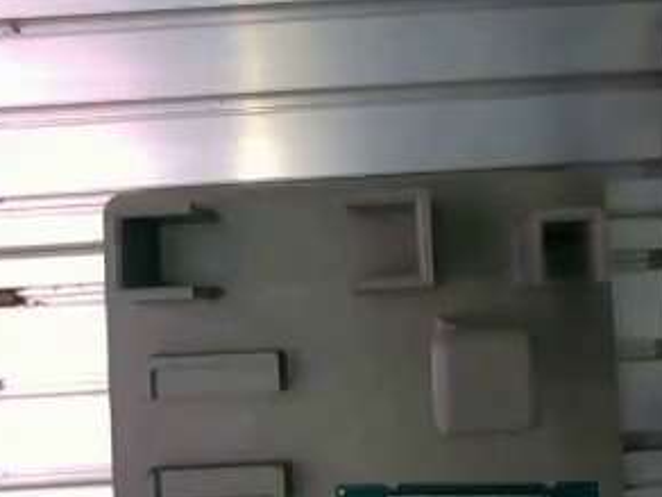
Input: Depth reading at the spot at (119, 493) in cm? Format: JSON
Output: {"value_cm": 39.2}
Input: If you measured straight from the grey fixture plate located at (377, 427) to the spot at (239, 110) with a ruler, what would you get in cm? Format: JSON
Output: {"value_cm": 15.1}
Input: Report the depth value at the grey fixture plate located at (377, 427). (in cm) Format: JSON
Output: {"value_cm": 38.4}
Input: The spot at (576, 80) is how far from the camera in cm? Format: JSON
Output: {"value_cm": 38.9}
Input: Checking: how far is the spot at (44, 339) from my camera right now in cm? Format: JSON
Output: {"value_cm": 40.5}
